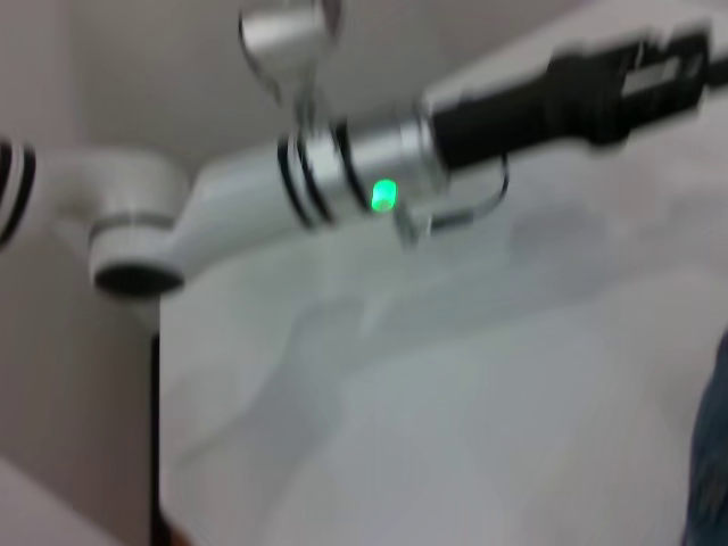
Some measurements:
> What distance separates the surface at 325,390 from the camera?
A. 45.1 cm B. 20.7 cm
A
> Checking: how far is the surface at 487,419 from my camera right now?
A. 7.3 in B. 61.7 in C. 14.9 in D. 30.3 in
C
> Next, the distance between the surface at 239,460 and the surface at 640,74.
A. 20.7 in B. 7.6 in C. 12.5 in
C
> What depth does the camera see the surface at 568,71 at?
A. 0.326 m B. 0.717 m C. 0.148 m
A
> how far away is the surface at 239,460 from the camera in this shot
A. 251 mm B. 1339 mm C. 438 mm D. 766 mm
C
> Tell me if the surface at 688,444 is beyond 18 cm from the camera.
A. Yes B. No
A
